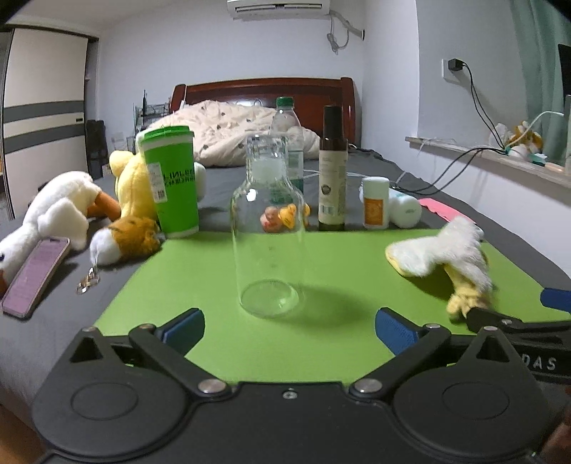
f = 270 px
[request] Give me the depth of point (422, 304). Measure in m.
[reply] I'd estimate 0.245 m.
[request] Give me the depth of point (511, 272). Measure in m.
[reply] I'd estimate 0.281 m.
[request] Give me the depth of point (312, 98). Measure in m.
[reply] I'd estimate 1.832 m.
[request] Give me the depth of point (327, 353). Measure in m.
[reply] I'd estimate 0.194 m.
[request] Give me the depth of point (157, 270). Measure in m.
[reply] I'd estimate 0.298 m.
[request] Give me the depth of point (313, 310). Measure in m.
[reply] I'd estimate 0.244 m.
